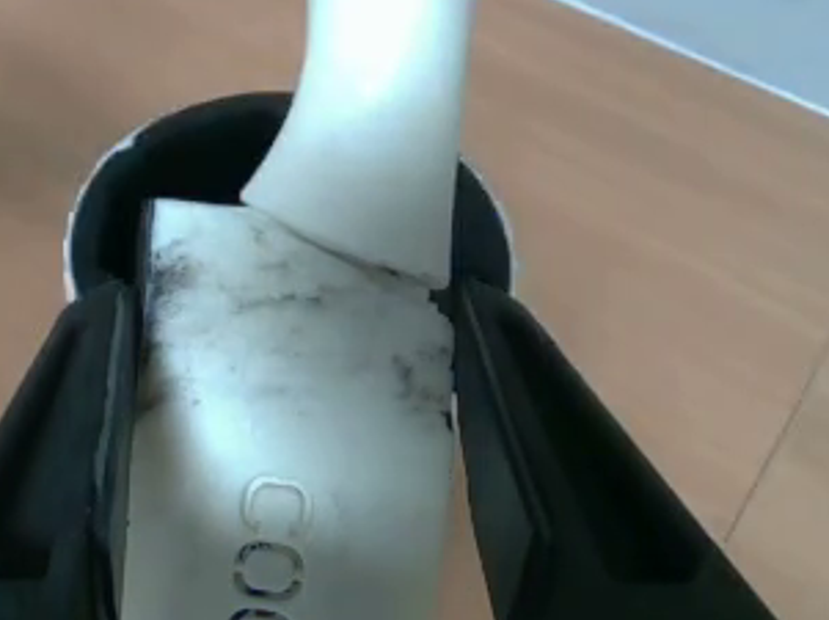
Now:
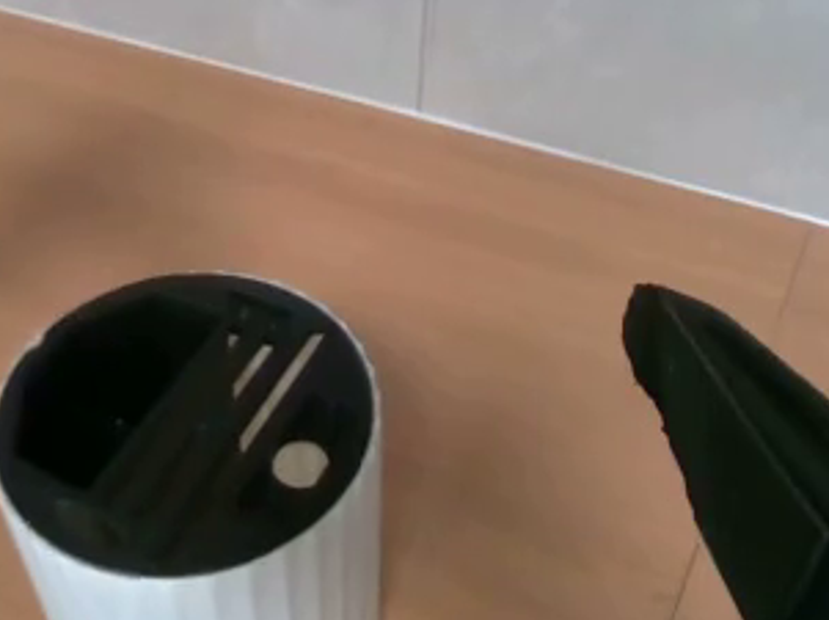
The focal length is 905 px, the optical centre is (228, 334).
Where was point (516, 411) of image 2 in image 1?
[589, 314]
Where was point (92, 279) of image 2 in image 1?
[150, 107]
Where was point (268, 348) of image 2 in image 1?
hidden
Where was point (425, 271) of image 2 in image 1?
[509, 152]
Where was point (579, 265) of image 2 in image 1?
[674, 172]
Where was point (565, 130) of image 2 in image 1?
[684, 23]
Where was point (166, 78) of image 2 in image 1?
out of view
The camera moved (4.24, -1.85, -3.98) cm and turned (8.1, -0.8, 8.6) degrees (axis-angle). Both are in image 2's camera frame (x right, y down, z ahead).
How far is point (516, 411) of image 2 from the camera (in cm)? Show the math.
In image 1: (589, 314)
Lens distortion: small
With the camera's turn undone = (589, 314) rotated by (-8.1, 0.8, -8.6) degrees = (607, 387)
Shift in x = 607 - 516 = 91 px
Pixels from centre = 607 - 228 = 379 px
Depth = (focal length * move right - pixels from centre * move ahead) / shift = (905 * 4.24 - 379 * (-3.98)) / 91 = (3837.2 - (-1508.42)) / 91 = 5345.62 / 91 = 58.7 cm
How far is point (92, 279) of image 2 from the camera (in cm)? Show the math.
In image 1: (150, 107)
Lens distortion: small
With the camera's turn undone = (150, 107) rotated by (-8.1, 0.8, -8.6) degrees = (142, 252)
Shift in x = 142 - 92 = 50 px
Pixels from centre = 142 - 228 = -86 px
Depth = (focal length * move right - pixels from centre * move ahead) / shift = (905 * 4.24 - (-86) * (-3.98)) / 50 = (3837.2 - 342.28) / 50 = 3494.92 / 50 = 69.9 cm
